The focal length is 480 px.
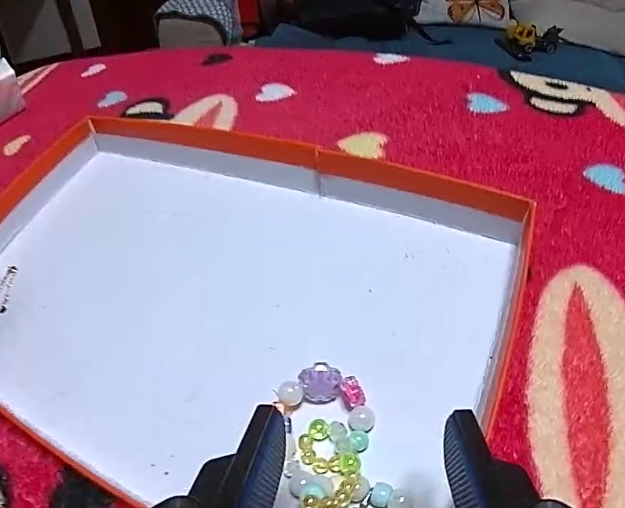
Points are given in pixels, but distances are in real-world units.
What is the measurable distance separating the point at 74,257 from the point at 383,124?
0.214 metres

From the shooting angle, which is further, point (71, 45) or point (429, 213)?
point (71, 45)

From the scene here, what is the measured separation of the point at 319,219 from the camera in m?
0.255

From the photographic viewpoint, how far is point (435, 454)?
16.3cm

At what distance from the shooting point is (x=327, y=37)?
4.228ft

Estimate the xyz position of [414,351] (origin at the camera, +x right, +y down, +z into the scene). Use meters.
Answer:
(0.042, 0.041, 0.195)

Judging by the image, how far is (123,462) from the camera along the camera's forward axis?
0.172 meters

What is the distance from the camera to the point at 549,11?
1.292 metres

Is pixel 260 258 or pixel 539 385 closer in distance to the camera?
pixel 539 385

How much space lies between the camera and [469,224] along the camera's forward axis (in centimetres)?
23.7

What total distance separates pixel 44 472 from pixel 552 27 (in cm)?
156.0

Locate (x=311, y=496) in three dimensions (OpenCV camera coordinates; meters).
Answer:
(-0.002, 0.081, 0.148)

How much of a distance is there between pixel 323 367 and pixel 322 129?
188 mm

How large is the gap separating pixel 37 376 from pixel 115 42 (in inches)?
102.56

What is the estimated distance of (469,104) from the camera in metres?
0.330

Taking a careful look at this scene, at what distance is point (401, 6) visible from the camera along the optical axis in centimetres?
120.2

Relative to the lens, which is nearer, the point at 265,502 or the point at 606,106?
the point at 265,502
